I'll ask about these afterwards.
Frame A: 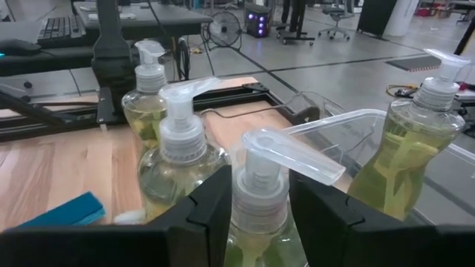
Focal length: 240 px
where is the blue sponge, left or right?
left
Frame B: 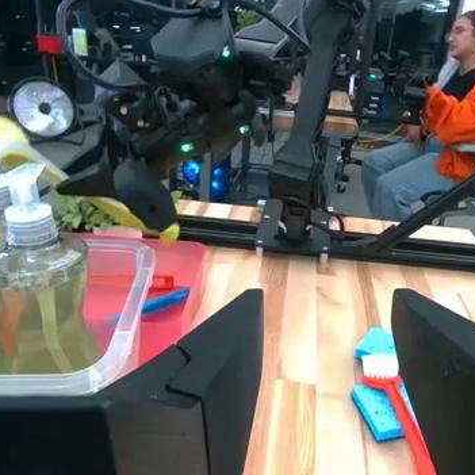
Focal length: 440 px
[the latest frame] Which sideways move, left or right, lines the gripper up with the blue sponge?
right
